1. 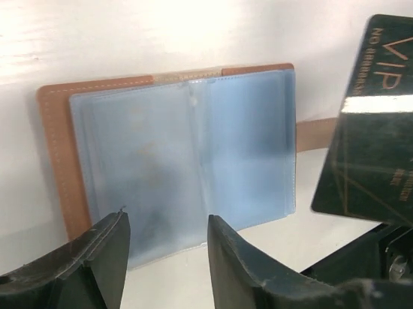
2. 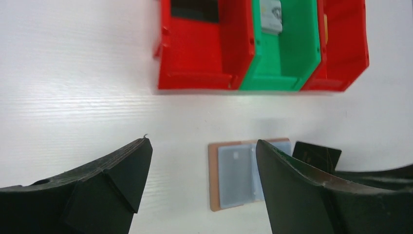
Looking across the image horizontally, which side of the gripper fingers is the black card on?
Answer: right
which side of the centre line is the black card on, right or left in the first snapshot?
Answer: right
